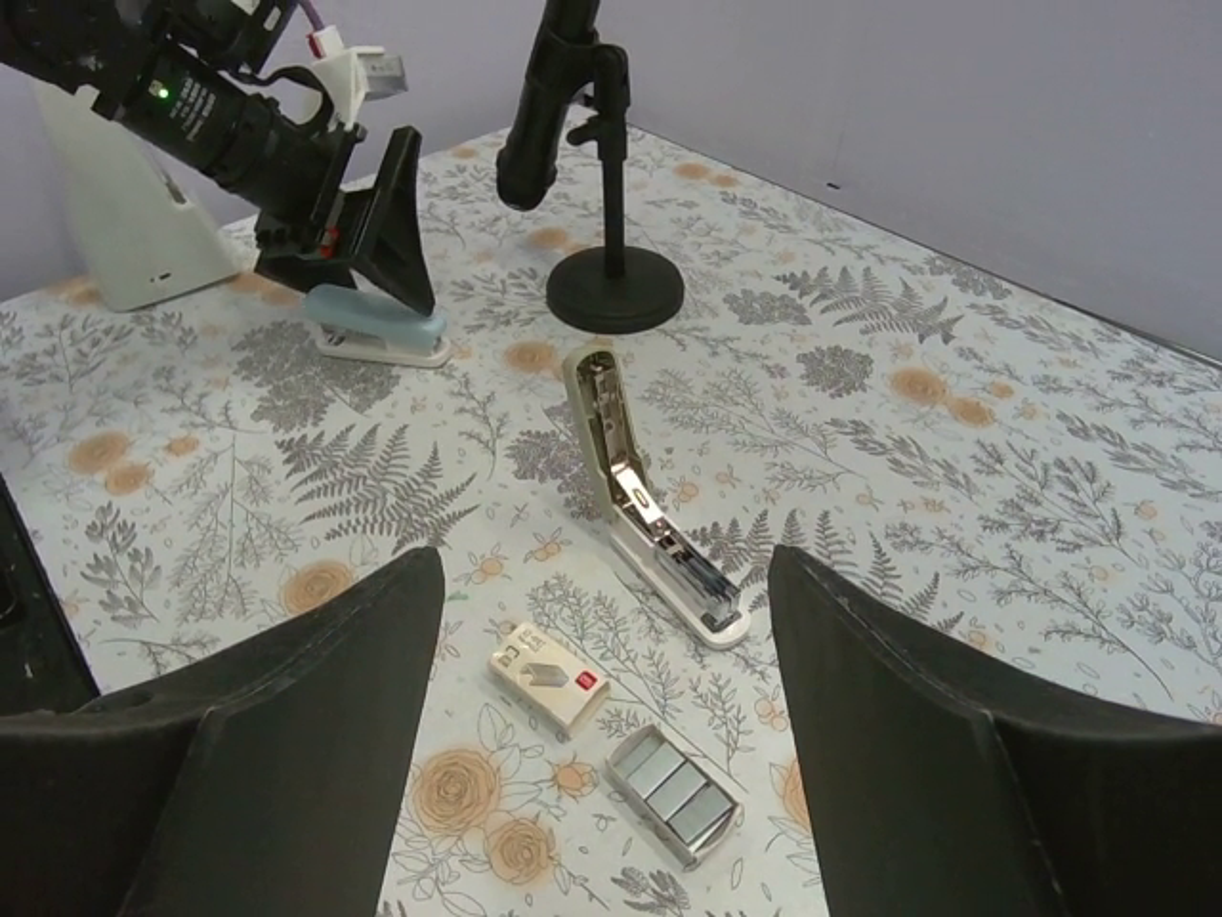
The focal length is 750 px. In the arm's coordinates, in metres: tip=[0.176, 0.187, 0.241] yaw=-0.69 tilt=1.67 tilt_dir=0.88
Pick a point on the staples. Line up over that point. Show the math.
Staples: at (673, 793)
Spot straight below the gripper: (622, 908)
Gap right in the picture ≈ 0.023 m
Gap up in the picture ≈ 0.043 m
Picture right, in the arm's axes = (cos(yaw), sin(yaw)) = (cos(-0.69), sin(-0.69)) = (0.771, -0.637)
Picture up, in the arm's axes = (-sin(yaw), cos(yaw)) = (0.637, 0.771)
Move = gap right * picture right + gap up * picture up = 0.023 * (0.771, -0.637) + 0.043 * (0.637, 0.771) = (0.045, 0.019) m
Target = tip + move = (0.176, 0.187) + (0.045, 0.019) = (0.221, 0.206) m
Length of the move = sqrt(0.045^2 + 0.019^2) = 0.049 m
Lined up before the move (within 0.02 m)? 0.049 >= 0.02, so no
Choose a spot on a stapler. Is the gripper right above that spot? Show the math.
Stapler: at (640, 501)
Spot straight below the gripper: (622, 908)
Gap right in the picture ≈ 0.012 m
Gap up in the picture ≈ 0.191 m
Picture right, in the arm's axes = (cos(yaw), sin(yaw)) = (cos(-0.69), sin(-0.69)) = (0.771, -0.637)
Picture up, in the arm's axes = (-sin(yaw), cos(yaw)) = (0.637, 0.771)
Move = gap right * picture right + gap up * picture up = 0.012 * (0.771, -0.637) + 0.191 * (0.637, 0.771) = (0.131, 0.140) m
Target = tip + move = (0.176, 0.187) + (0.131, 0.140) = (0.307, 0.327) m
Length of the move = sqrt(0.131^2 + 0.140^2) = 0.192 m
Lined up (within 0.02 m)? 0.192 >= 0.02, so no
